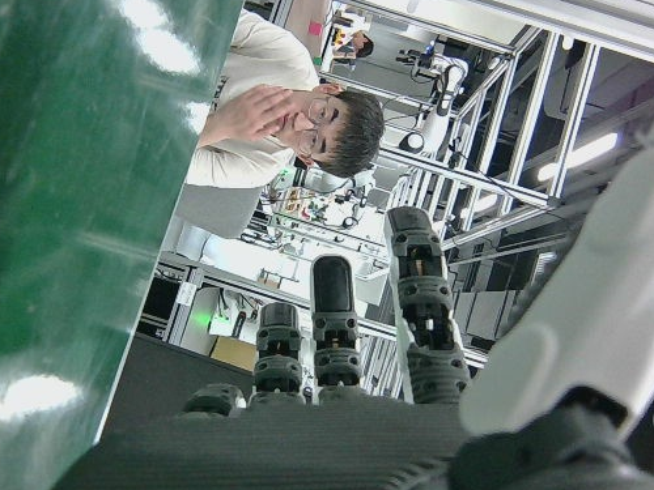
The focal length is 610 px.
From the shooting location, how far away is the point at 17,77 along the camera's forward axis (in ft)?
0.350

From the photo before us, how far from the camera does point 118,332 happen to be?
0.225 m

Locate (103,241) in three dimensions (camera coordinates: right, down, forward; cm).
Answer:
(-6.7, -0.1, 17.9)

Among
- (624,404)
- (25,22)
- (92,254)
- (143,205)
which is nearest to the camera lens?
(624,404)

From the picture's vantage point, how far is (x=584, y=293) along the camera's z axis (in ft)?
0.281

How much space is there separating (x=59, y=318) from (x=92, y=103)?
6.1 centimetres

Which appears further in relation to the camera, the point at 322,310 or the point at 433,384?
the point at 322,310

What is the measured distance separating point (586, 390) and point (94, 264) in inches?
5.54

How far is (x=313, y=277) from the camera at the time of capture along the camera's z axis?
288mm

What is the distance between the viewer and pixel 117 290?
20.7 cm

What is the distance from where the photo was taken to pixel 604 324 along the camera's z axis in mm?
83

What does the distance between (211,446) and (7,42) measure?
7.6cm

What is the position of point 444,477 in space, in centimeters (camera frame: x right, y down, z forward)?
(1.7, 3.3, 8.7)

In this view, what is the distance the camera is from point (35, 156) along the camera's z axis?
0.401 feet

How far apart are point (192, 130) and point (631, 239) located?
0.613 ft

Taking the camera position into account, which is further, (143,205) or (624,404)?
(143,205)

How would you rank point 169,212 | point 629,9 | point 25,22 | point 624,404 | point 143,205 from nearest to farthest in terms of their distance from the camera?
point 624,404 → point 25,22 → point 143,205 → point 169,212 → point 629,9

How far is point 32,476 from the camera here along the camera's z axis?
0.596 ft

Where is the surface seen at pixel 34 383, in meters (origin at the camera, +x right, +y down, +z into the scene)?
(-0.079, 0.038, 0.161)

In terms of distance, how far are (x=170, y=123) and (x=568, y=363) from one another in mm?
162

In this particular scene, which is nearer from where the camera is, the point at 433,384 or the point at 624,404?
the point at 624,404

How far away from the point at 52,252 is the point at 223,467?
3.35 inches

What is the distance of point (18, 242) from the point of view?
12.7 centimetres
